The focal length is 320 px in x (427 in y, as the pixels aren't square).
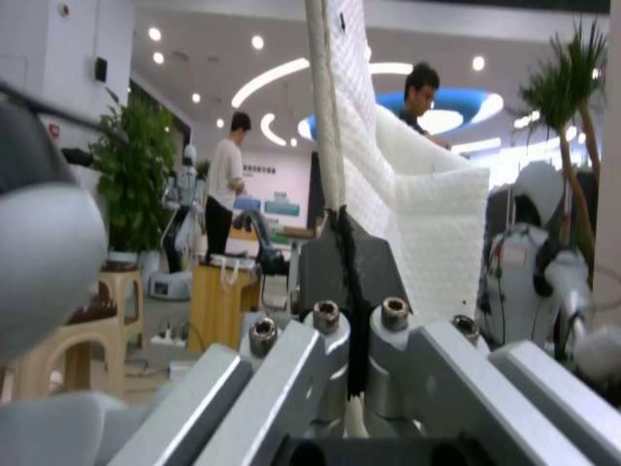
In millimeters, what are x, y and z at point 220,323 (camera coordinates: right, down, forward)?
(-625, 460, 2166)

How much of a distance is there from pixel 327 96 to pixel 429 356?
0.108 meters

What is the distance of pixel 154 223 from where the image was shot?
3.468 meters

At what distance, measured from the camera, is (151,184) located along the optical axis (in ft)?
11.066

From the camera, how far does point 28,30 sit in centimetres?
284.8

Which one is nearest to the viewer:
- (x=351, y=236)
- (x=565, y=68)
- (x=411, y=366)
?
(x=411, y=366)

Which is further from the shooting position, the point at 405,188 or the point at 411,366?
the point at 405,188

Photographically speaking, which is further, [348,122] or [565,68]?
[565,68]

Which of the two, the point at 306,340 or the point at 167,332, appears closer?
the point at 306,340

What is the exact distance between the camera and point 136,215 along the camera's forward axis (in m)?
3.191

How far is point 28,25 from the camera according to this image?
112.10 inches

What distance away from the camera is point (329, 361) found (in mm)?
90

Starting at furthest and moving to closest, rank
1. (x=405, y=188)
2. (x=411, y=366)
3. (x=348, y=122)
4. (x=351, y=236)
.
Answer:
(x=405, y=188) → (x=348, y=122) → (x=351, y=236) → (x=411, y=366)

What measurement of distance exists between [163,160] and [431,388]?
388.5 cm

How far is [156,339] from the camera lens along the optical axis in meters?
2.667

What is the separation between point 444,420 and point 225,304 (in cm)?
219.2

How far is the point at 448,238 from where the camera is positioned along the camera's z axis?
7.82 inches

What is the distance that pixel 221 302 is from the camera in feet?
7.087

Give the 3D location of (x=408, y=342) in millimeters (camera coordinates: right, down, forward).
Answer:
(27, 23, 88)

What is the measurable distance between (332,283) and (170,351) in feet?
8.535

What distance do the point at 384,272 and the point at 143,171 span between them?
362.1 cm

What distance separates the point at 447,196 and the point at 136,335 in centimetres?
286.0

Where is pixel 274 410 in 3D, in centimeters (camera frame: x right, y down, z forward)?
(-0.8, 2.7, 6.5)
